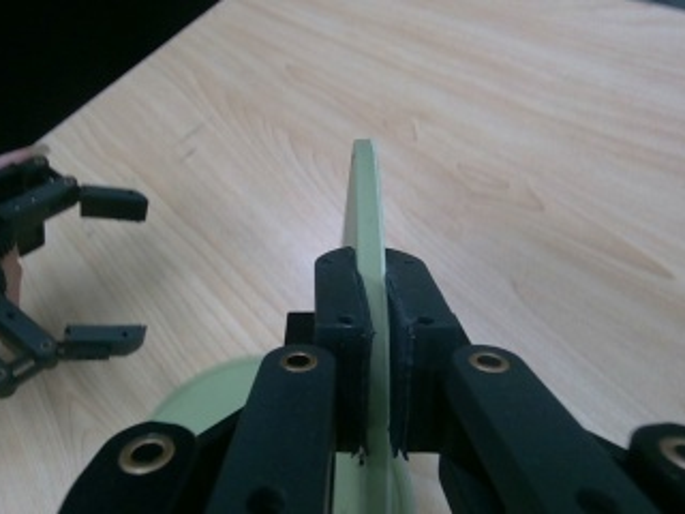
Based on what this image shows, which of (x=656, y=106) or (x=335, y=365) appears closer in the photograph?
(x=335, y=365)

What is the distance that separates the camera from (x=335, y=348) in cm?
7.7

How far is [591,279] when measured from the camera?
0.811 ft

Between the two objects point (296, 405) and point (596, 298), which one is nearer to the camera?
point (296, 405)

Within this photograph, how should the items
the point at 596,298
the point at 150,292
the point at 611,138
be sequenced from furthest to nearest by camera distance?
the point at 150,292 → the point at 611,138 → the point at 596,298

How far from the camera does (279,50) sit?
422 millimetres

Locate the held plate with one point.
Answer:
[360, 208]

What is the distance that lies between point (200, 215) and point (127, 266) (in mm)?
64

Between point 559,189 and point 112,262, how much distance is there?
309 mm

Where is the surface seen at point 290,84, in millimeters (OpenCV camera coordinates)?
(-45, -147, 394)

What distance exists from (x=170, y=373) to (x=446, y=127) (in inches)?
9.61

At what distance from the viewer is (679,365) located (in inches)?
8.55

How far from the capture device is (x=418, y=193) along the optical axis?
303mm

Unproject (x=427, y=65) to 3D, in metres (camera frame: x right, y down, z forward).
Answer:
(0.065, -0.149, 0.363)

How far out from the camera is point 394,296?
3.47 inches

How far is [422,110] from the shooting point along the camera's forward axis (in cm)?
34.0

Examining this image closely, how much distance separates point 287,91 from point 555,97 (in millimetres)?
205

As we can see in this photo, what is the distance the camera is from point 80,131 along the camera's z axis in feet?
1.442
